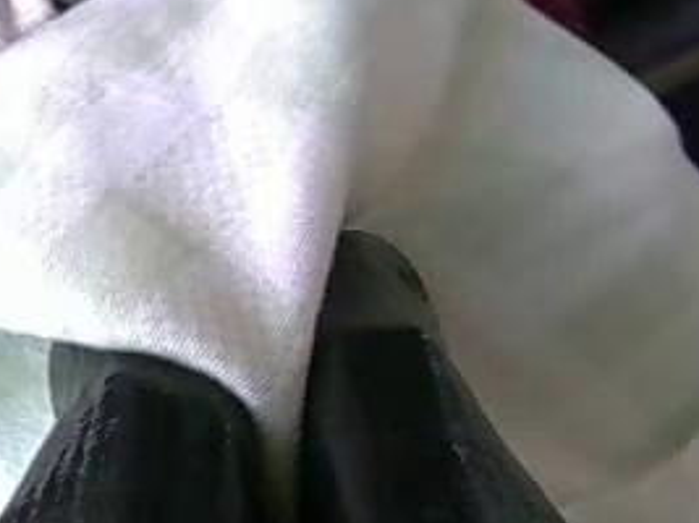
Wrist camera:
Input: I'd like the distance from the camera to the spot at pixel (501, 40). I need it in centimetres.
Output: The spot at pixel (501, 40) has a depth from the camera of 12.7 cm.
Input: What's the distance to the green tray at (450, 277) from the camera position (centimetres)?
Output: There isn't a green tray in this view.
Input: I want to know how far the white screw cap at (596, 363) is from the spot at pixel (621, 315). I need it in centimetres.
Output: This photo doesn't show any white screw cap.
Input: From this vantage point, how far off is the spot at pixel (624, 244) (centimetres)?
Output: The estimated depth of the spot at pixel (624, 244) from the camera is 12.5 cm.
Input: Give the pixel coordinates of the cloth.
Output: (116, 179)
